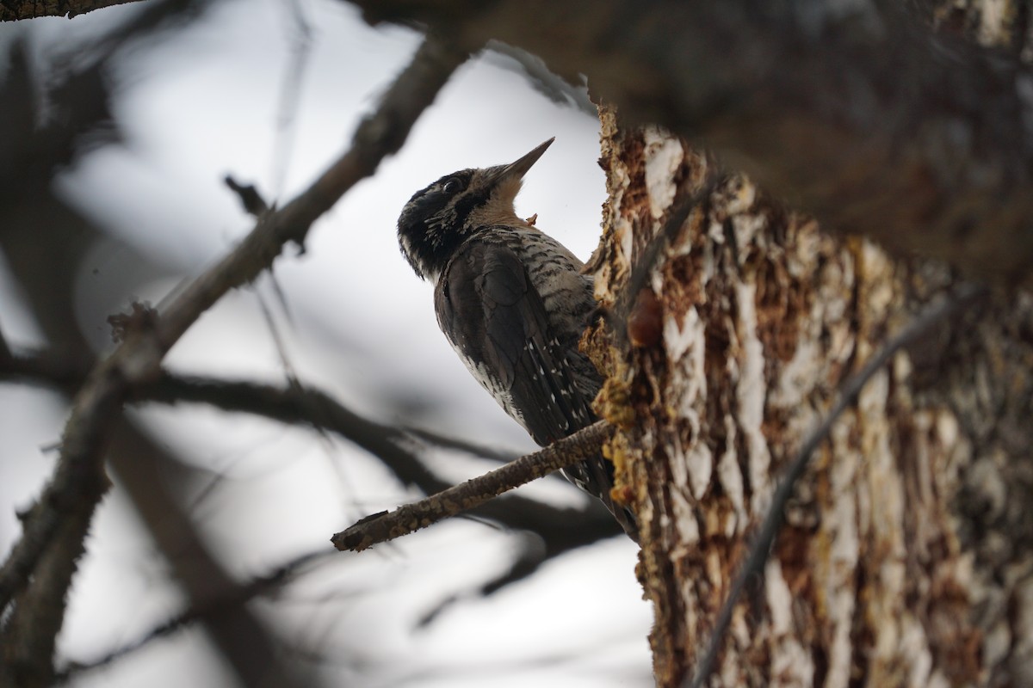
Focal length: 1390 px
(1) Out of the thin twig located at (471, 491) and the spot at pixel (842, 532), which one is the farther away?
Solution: the thin twig located at (471, 491)
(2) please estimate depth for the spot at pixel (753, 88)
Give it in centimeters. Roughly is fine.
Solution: It's roughly 42 cm from the lens.
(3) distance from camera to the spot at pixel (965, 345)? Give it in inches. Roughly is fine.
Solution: Maybe 19 in.
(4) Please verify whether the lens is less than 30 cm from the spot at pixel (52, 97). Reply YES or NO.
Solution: NO
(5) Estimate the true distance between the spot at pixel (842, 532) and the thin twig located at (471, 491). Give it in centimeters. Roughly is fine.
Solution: Straight line: 18 cm.
